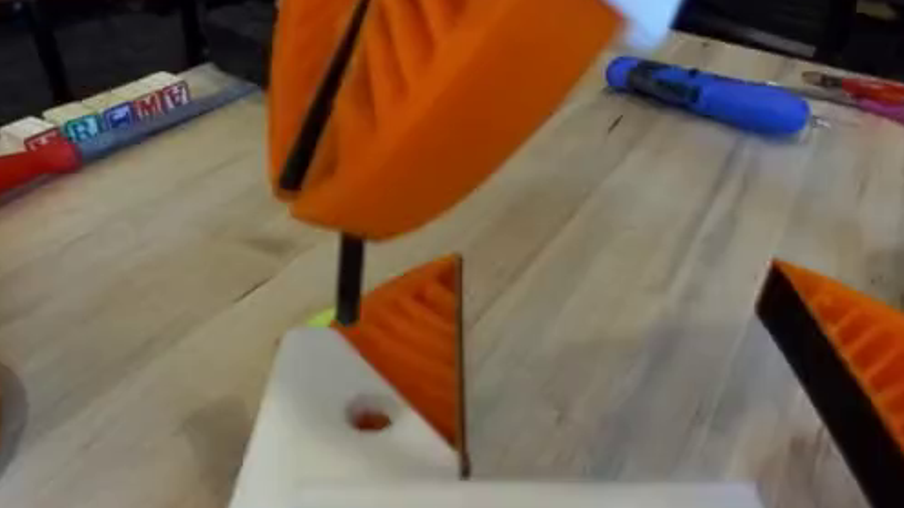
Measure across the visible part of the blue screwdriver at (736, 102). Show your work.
Actual size ≈ 20.6 cm
Endpoints: (607, 70), (809, 120)
Size in pixels = sqrt((809 - 607)^2 + (120 - 70)^2) = 208 px
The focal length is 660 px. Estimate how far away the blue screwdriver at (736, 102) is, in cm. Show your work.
Distance = focal length * actual size / size in pixels = 660 * 20.6 / 208 = 65.4 cm
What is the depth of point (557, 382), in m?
0.384
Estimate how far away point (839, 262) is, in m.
0.502
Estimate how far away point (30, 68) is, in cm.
250.2
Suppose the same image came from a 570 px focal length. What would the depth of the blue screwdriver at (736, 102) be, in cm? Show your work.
Distance = focal length * actual size / size in pixels = 570 * 20.6 / 208 = 56.5 cm
